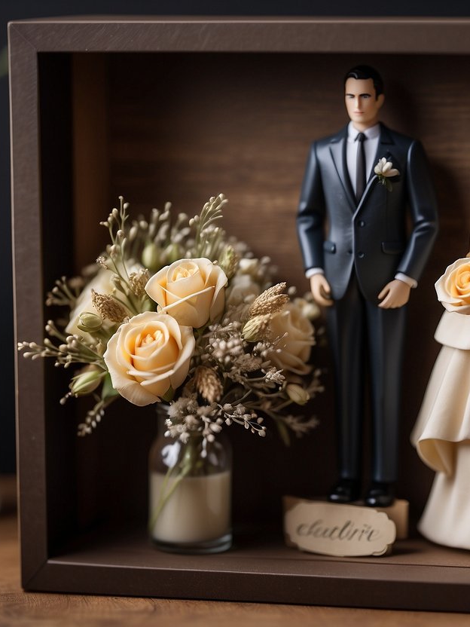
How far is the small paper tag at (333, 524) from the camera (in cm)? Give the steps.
Edge pixels: (283, 524), (396, 536)
Physical size ≈ 11.0 cm
Size in the image = √((396 − 283)² + (536 − 524)²) = 114 px
Focal length ≈ 1000 px
Distance = focal length × physical size / size in the image = 1000 × 11.0 / 114 = 96.5 cm
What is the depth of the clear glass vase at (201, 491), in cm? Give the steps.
Edge pixels: (164, 406), (164, 549)
Physical size ≈ 14.0 cm
Size in the image = 549 − 406 = 143 px
Distance = focal length × physical size / size in the image = 1000 × 14.0 / 143 = 97.9 cm
